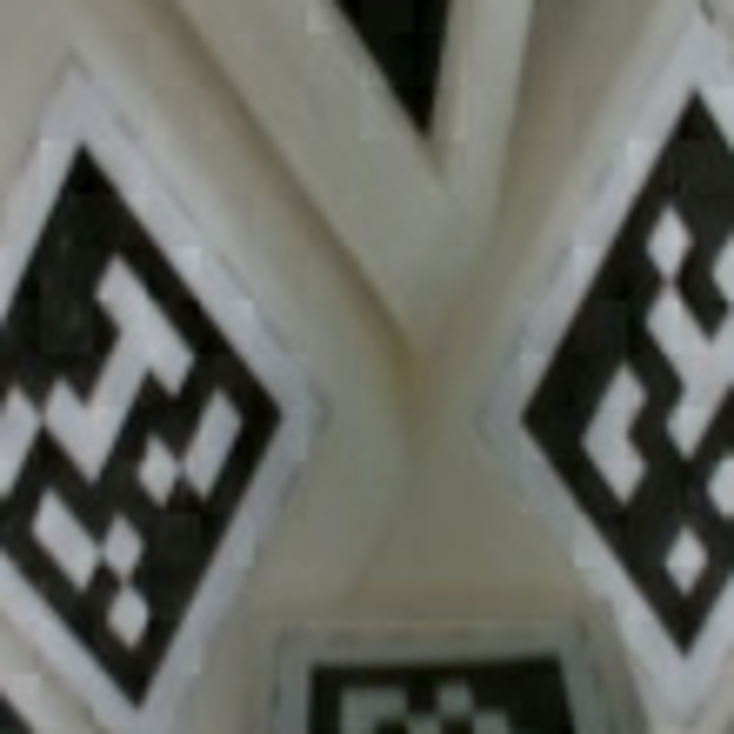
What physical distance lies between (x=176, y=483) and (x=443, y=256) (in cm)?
2.6

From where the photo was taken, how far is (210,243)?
84 mm

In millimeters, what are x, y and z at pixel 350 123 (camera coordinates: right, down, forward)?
(-1, -12, 90)

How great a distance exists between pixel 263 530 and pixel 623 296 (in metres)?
0.03

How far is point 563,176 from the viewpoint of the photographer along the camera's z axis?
86 mm

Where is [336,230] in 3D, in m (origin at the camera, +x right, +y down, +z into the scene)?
(-0.003, -0.007, 0.091)

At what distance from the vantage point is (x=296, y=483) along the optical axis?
8.8 cm

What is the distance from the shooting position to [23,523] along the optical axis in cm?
8.7

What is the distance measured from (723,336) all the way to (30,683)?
0.200 feet

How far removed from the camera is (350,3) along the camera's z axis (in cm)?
17.7

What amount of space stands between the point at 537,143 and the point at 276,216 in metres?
0.02

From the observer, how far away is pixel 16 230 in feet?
0.27

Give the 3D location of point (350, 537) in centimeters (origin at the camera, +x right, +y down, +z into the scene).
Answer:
(-0.1, 0.8, 9.0)

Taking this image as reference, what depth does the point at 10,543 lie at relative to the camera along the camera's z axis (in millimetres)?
88

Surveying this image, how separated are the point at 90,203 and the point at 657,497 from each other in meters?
0.05

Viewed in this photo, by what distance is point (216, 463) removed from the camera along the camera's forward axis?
88mm

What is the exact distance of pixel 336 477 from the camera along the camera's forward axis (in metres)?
0.09
